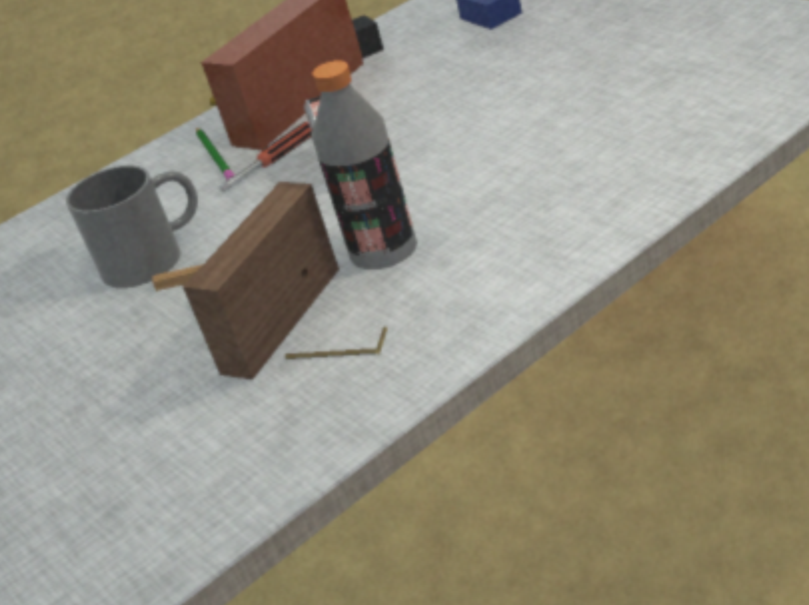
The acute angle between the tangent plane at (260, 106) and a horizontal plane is 90°.
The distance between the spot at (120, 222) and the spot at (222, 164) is 0.21 meters.
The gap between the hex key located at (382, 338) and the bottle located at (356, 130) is 0.09 meters.
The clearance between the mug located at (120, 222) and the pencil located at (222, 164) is 0.09 meters.
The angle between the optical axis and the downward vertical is 55°.
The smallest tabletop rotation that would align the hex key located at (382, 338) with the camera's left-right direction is 11°.
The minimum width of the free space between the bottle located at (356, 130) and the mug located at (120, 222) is 0.17 meters.
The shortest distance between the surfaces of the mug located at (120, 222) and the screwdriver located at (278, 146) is 0.06 meters.
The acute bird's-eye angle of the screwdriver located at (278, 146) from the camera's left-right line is 48°.
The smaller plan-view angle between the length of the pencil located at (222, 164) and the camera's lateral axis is 67°.
